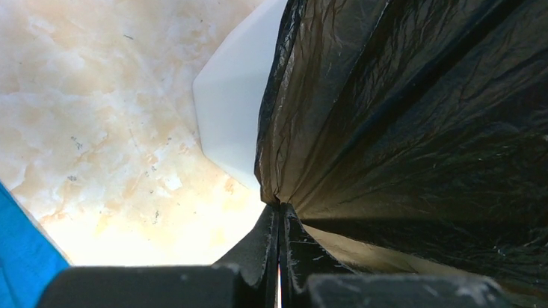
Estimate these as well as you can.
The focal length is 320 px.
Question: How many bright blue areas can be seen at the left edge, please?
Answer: One

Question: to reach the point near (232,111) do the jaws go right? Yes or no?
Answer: No.

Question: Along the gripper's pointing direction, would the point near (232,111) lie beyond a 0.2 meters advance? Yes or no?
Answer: No.

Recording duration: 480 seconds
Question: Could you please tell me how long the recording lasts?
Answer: 480 seconds

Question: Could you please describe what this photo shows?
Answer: A dark, translucent plastic bag fills much of the right side, with its edge gathered at the black gripper at the bottom. Behind it is a smooth white object on a cream and tan marbled surface. Something bright blue shows at the lower left.

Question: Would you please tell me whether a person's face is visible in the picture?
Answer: No, there is no face visible in the picture.

